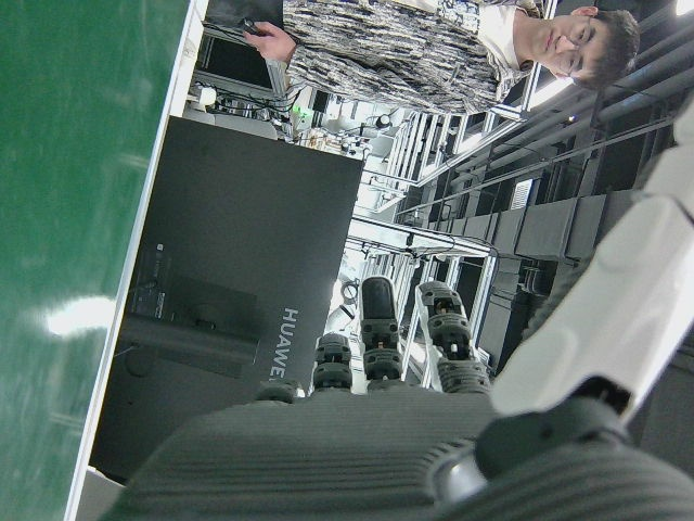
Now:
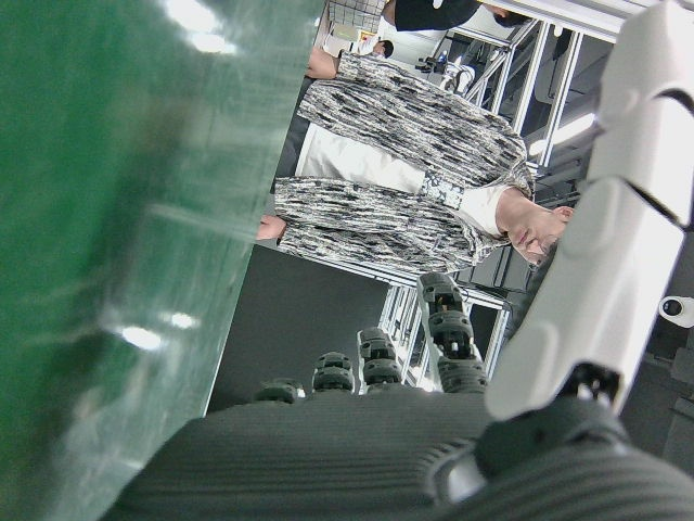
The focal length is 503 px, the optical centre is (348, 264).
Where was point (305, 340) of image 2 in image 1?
[281, 221]
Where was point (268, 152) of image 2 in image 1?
out of view
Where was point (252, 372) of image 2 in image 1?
[228, 257]
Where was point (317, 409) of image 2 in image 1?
on the gripper
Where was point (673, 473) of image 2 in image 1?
on the gripper
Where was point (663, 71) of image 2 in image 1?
out of view
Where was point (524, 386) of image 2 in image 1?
on the gripper
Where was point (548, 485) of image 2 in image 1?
on the gripper
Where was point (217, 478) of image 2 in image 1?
on the gripper
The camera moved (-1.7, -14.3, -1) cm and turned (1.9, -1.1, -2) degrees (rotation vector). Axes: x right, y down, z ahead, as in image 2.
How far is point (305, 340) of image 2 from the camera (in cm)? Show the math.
In image 1: (281, 221)
Lens distortion: small
Without the rotation = (281, 221) rotated by (-1.9, 1.1, 2) degrees = (292, 236)
Disparity in y = 236 - 340 = -104 px
Pixels from centre = 236 - 264 = -28 px
Depth = (focal length * move down - pixels from centre * move ahead) / disparity = (503 * (-14.3) - (-28) * (-1)) / (-104) = (-7192.9 - 28) / (-104) = -7220.9 / (-104) = 69.4 cm
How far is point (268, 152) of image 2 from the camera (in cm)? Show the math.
In image 1: out of view, so can't triangulate
Depth: about 26.3 cm
